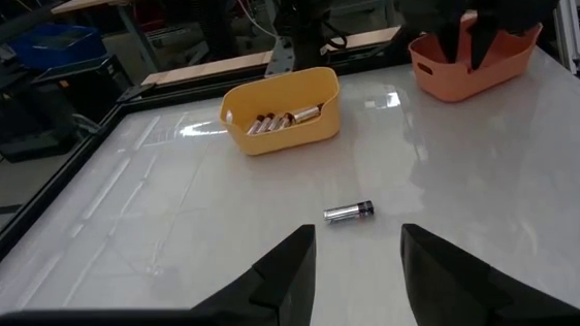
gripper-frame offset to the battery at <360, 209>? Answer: Right: 23 mm, down: 80 mm, forward: 197 mm
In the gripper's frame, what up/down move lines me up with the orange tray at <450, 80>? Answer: Up: 32 mm
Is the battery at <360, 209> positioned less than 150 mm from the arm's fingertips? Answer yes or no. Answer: No
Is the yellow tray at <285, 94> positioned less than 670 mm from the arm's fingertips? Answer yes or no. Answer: Yes
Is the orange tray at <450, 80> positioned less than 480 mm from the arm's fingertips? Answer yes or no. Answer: Yes
